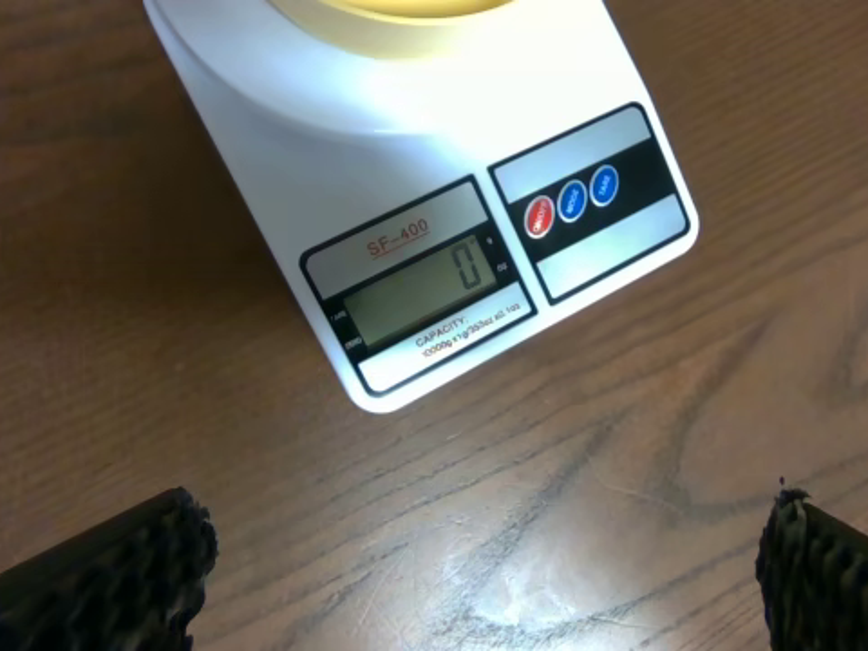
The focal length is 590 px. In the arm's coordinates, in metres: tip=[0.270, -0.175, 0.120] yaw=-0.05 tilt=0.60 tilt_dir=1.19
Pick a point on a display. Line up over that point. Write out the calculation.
Display: at (395, 306)
Spot straight below the gripper: (416, 452)
Offset right in the image: about -0.010 m
Offset up in the image: about 0.052 m
Image right, in the arm's axes = (cos(yaw), sin(yaw)) = (cos(-0.05), sin(-0.05)) = (0.999, -0.050)
Image up, in the arm's axes = (-sin(yaw), cos(yaw)) = (0.050, 0.999)
Move = offset right * image right + offset up * image up = -0.010 * (0.999, -0.050) + 0.052 * (0.050, 0.999) = (-0.007, 0.052) m
New position = tip + move = (0.270, -0.175) + (-0.007, 0.052) = (0.263, -0.123) m
Distance to move = sqrt((-0.007)^2 + 0.052^2) = 0.052 m
Lined up already (within 0.02 m)? 0.052 >= 0.02, so no
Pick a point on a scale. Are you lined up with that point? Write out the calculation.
Scale: at (460, 179)
Spot straight below the gripper: (416, 452)
Offset right in the image: about 0.011 m
Offset up in the image: about 0.097 m
Image right, in the arm's axes = (cos(yaw), sin(yaw)) = (cos(-0.05), sin(-0.05)) = (0.999, -0.050)
Image up, in the arm's axes = (-sin(yaw), cos(yaw)) = (0.050, 0.999)
Move = offset right * image right + offset up * image up = 0.011 * (0.999, -0.050) + 0.097 * (0.050, 0.999) = (0.016, 0.096) m
New position = tip + move = (0.270, -0.175) + (0.016, 0.096) = (0.286, -0.079) m
Distance to move = sqrt(0.016^2 + 0.096^2) = 0.097 m
Lined up (within 0.02 m)? 0.097 >= 0.02, so no
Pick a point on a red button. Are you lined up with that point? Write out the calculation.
Red button: at (539, 210)
Spot straight below the gripper: (416, 452)
Offset right in the image: about 0.042 m
Offset up in the image: about 0.089 m
Image right, in the arm's axes = (cos(yaw), sin(yaw)) = (cos(-0.05), sin(-0.05)) = (0.999, -0.050)
Image up, in the arm's axes = (-sin(yaw), cos(yaw)) = (0.050, 0.999)
Move = offset right * image right + offset up * image up = 0.042 * (0.999, -0.050) + 0.089 * (0.050, 0.999) = (0.046, 0.087) m
New position = tip + move = (0.270, -0.175) + (0.046, 0.087) = (0.316, -0.088) m
Distance to move = sqrt(0.046^2 + 0.087^2) = 0.098 m
Lined up (within 0.02 m)? 0.098 >= 0.02, so no
